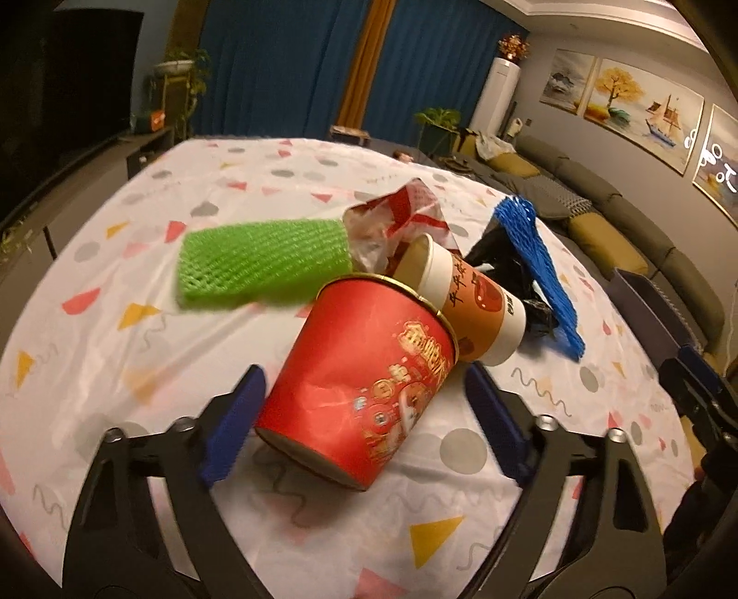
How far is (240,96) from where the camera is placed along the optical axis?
87.10 inches

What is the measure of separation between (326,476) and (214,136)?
11.115ft

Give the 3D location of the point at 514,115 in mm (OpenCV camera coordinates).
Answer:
(1818, -2173, 2570)

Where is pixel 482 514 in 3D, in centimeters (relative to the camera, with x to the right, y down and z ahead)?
(6.4, 12.2, 10.9)

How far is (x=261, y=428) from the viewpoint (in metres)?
0.090

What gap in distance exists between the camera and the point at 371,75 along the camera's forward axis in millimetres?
2344

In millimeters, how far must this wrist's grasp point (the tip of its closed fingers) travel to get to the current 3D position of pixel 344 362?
31

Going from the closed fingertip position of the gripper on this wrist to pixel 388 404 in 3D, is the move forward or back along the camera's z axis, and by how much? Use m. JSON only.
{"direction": "back", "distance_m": 0.033}

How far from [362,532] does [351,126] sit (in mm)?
3289

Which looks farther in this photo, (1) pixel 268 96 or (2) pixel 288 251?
(1) pixel 268 96

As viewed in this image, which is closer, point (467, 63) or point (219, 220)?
point (219, 220)

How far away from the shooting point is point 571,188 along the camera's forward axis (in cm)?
179.3

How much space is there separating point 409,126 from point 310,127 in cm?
112.6

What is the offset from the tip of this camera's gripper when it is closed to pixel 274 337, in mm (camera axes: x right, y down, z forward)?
(-56, -8, 34)

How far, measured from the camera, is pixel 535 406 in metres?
0.171

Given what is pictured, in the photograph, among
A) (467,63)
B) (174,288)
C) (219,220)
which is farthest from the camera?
(467,63)

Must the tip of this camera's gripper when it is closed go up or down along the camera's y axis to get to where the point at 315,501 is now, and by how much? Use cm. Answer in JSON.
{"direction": "down", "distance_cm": 6.2}

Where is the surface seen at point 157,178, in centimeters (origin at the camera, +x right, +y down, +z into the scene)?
(-28.4, -15.7, 28.0)

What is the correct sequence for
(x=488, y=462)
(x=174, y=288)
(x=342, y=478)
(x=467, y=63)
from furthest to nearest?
1. (x=467, y=63)
2. (x=174, y=288)
3. (x=488, y=462)
4. (x=342, y=478)

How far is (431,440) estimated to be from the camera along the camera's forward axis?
14.1 centimetres

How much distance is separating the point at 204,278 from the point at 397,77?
10.755ft

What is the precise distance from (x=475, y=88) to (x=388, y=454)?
12.352 ft

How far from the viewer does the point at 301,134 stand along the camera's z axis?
2.697 metres

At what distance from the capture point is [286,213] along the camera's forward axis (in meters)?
0.274

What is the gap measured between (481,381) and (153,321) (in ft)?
0.612

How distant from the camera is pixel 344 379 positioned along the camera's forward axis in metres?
0.097

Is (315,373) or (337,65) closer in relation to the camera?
(315,373)
